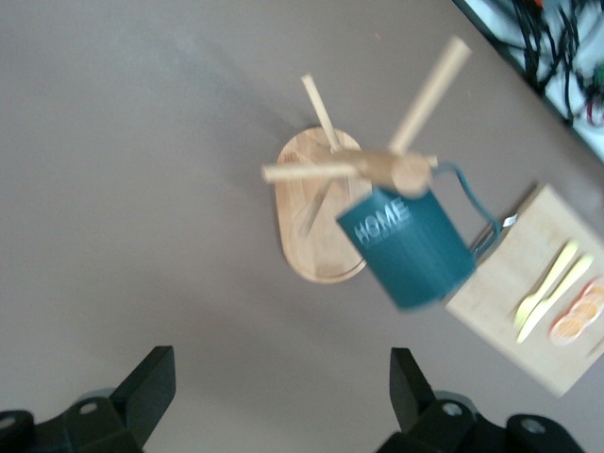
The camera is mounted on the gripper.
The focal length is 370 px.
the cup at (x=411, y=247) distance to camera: 27.1 cm
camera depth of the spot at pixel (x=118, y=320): 50.6 cm
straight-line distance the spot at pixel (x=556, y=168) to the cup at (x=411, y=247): 44.4 cm
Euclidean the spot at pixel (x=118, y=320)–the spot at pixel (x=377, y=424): 45.3 cm
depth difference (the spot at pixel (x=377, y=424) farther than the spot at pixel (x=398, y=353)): 48.4 cm
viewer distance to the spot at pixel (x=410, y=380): 12.1 cm
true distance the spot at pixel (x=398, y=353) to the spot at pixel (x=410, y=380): 2.1 cm
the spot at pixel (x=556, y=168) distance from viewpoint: 56.6 cm
